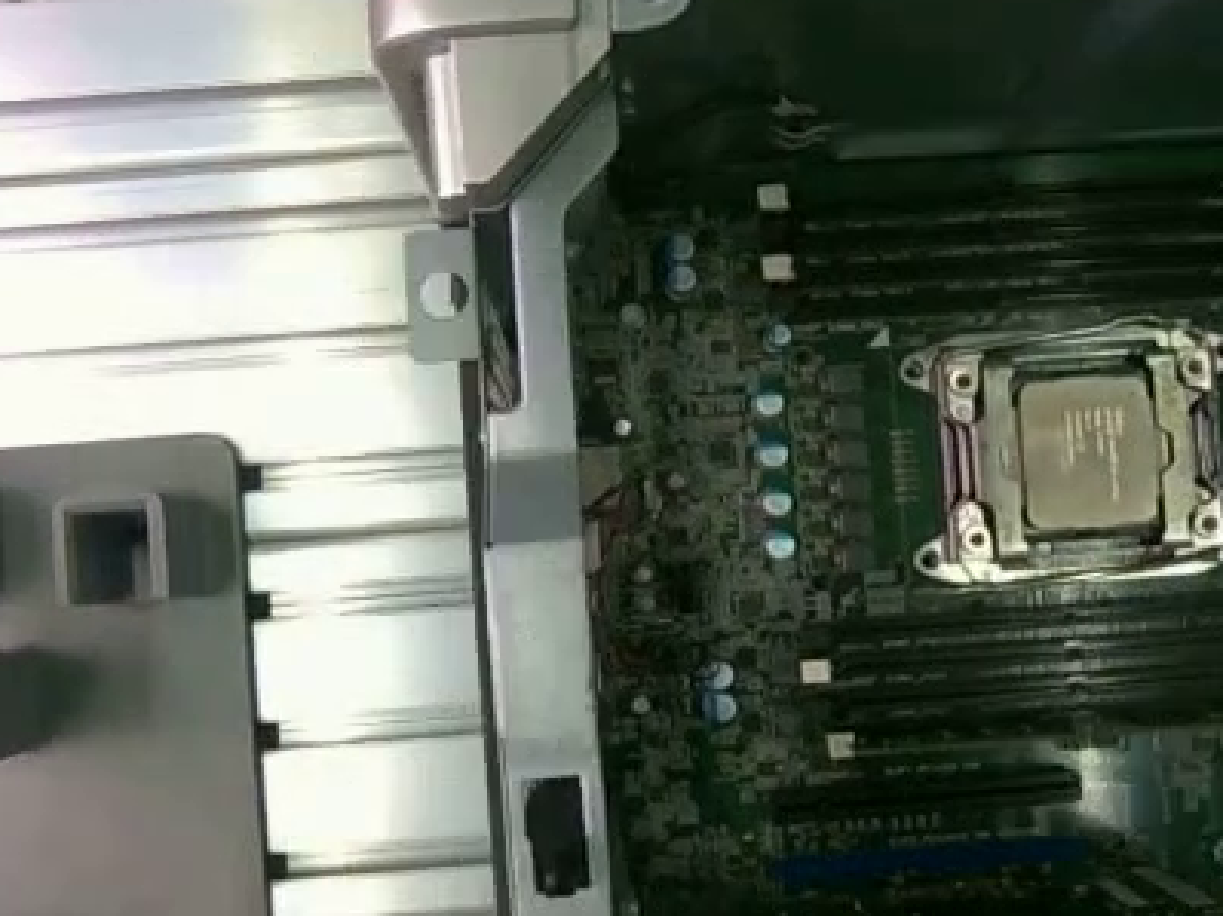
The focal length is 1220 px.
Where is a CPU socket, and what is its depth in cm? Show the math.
Pixel: (1077, 433)
Endpoints: (942, 461), (1217, 443)
Size in the image = √((1217 - 942)² + (461 - 443)²) = 276 px
Actual size ≈ 8.2 cm
Distance from the camera = focal length · actual size / size in the image = 1220 · 8.2 / 276 = 36.2 cm
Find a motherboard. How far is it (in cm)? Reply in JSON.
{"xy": [1071, 525], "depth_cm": 35.1}
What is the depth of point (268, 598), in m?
0.372
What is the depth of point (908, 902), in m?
0.315
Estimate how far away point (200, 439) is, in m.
0.368
